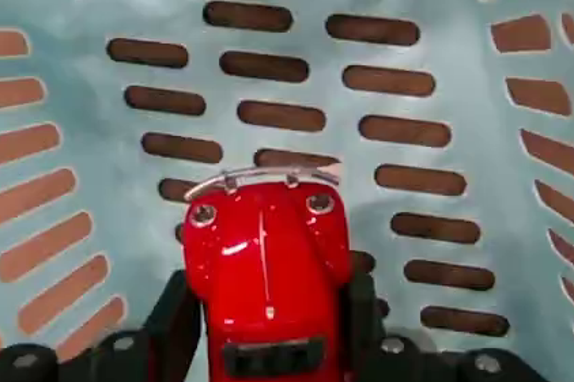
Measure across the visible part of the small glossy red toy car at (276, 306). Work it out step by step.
True size ≈ 3.3 cm
Endpoints: (203, 306), (339, 306)
Apparent size = 339 - 203 = 136 px
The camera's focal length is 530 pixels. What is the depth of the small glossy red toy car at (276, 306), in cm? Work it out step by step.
Depth = focal length * true size / apparent size = 530 * 3.3 / 136 = 12.9 cm
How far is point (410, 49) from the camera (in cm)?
21.2
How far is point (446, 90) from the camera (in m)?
0.21
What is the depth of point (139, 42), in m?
0.23
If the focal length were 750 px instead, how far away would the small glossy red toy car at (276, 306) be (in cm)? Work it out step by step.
Depth = focal length * true size / apparent size = 750 * 3.3 / 136 = 18.2 cm
